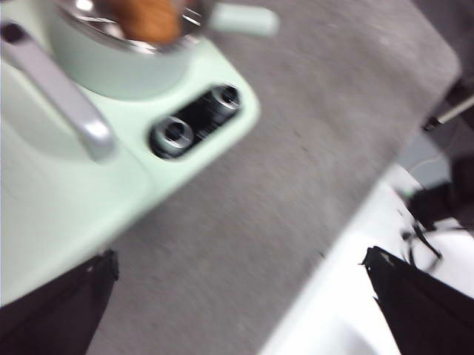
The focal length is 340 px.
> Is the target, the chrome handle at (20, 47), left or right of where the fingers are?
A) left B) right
A)
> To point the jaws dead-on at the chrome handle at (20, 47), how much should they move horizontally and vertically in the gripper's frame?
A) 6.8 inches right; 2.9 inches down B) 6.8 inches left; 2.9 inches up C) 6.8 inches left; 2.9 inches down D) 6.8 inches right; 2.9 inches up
B)
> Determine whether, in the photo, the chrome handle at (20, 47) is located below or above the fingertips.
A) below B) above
B)
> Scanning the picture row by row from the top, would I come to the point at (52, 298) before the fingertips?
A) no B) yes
A)
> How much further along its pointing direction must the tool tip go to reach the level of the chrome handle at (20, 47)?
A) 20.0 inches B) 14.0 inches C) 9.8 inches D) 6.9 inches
D)
